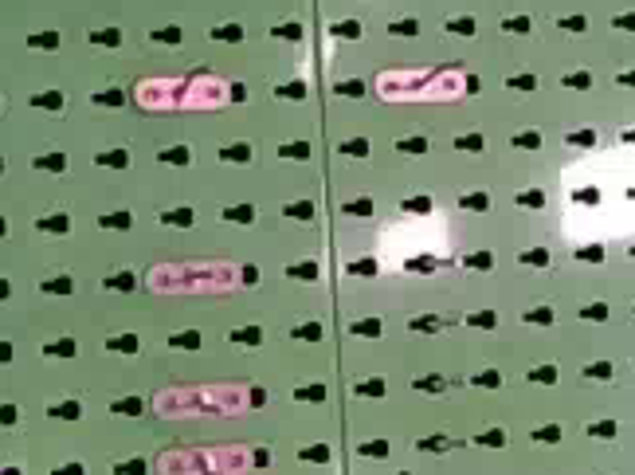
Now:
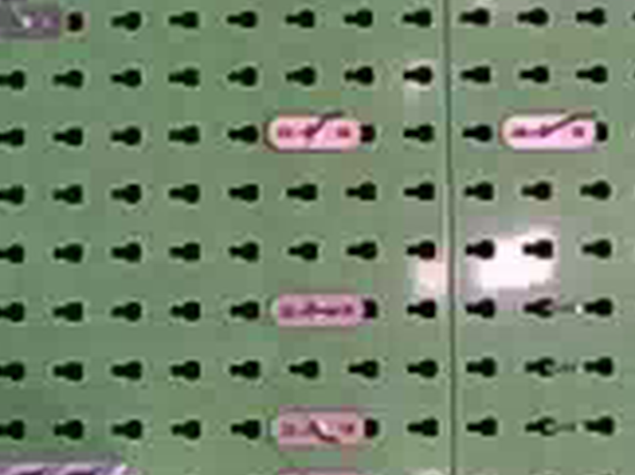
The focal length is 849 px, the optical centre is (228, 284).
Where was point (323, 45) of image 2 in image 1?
[187, 2]
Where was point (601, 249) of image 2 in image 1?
[478, 202]
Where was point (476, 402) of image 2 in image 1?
[362, 363]
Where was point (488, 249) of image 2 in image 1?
[365, 207]
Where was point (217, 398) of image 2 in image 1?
[95, 376]
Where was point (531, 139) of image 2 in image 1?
[403, 93]
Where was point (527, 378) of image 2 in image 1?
[411, 336]
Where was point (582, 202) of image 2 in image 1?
[457, 155]
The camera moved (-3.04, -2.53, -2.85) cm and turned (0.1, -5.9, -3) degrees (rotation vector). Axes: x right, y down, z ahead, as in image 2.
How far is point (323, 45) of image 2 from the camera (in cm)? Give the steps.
Match in image 1: (187, 2)
Lens distortion: small
Without the rotation = (187, 2) rotated by (-0.1, 5.9, 3) degrees = (289, 4)
Disparity in y = 4 - 45 = -41 px
Pixels from centre = 4 - 284 = -280 px
Depth = (focal length * move down - pixels from centre * move ahead) / disparity = (849 * (-2.53) - (-280) * (-2.85)) / (-41) = (-2147.97 - 798) / (-41) = -2945.97 / (-41) = 71.9 cm
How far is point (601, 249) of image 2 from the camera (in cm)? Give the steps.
Match in image 1: (478, 202)
Lens distortion: small
Without the rotation = (478, 202) rotated by (-0.1, 5.9, 3) degrees = (580, 217)
Disparity in y = 217 - 249 = -32 px
Pixels from centre = 217 - 284 = -67 px
Depth = (focal length * move down - pixels from centre * move ahead) / disparity = (849 * (-2.53) - (-67) * (-2.85)) / (-32) = (-2147.97 - 190.95) / (-32) = -2338.92 / (-32) = 73.1 cm
